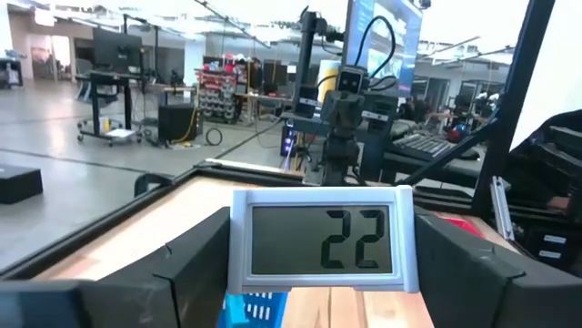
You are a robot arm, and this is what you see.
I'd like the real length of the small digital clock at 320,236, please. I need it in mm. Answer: Roughly 58 millimeters.
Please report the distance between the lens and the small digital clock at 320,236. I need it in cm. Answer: Somewhere near 9.5 centimeters.
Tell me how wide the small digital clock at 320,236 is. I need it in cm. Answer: That'd be about 3.1 centimeters.
